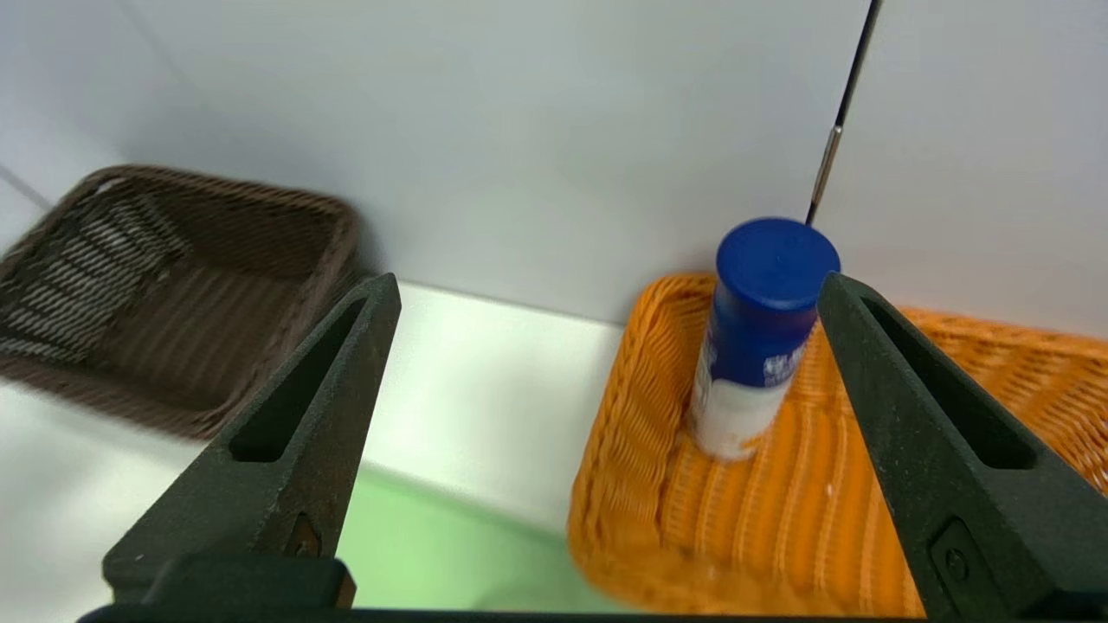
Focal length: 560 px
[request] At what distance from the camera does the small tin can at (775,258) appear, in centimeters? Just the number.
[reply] 24.6
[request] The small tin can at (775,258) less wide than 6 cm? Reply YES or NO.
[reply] YES.
